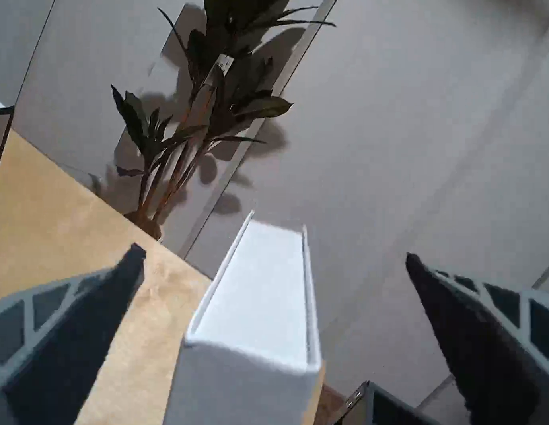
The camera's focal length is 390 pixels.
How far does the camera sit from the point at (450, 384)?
about 6.2 ft
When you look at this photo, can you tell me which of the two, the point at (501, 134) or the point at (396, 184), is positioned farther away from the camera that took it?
the point at (396, 184)
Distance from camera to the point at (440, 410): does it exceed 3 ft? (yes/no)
yes
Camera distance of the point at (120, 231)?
about 2.4 ft
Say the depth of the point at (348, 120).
about 5.3 ft
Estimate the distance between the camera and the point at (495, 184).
about 4.5 ft
